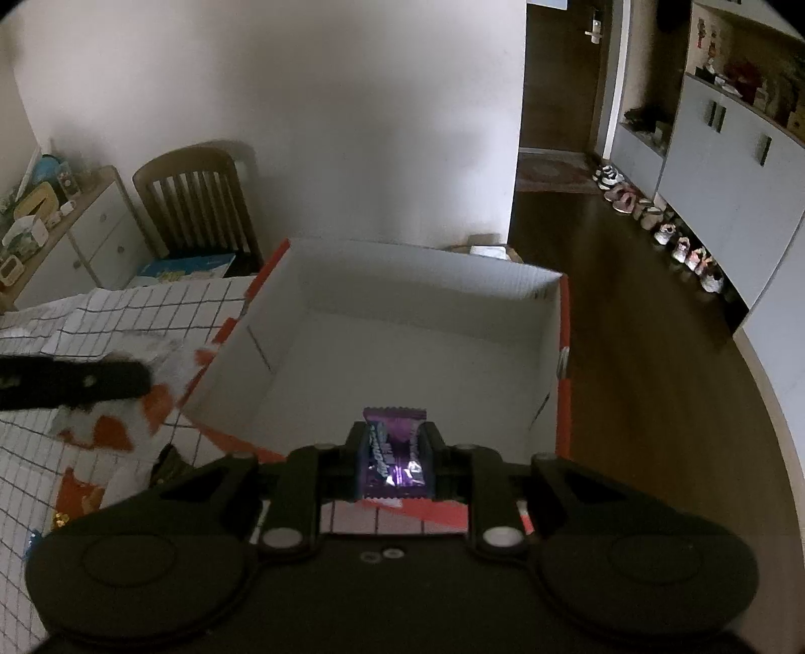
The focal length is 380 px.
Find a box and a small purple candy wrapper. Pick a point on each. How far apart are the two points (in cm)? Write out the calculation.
Box: at (345, 328), depth ≈ 41.1 cm
Small purple candy wrapper: at (392, 471), depth ≈ 12.4 cm
Difference in the image plane ≈ 8.1 cm
Depth difference = 41.1 - 12.4 = 28.7 cm
Straight-line distance = sqrt(difference in the image plane^2 + depth difference^2) = sqrt(8.1^2 + 28.7^2) = 29.8 cm
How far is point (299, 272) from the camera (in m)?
0.386
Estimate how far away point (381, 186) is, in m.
1.050
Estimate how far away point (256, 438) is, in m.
0.338
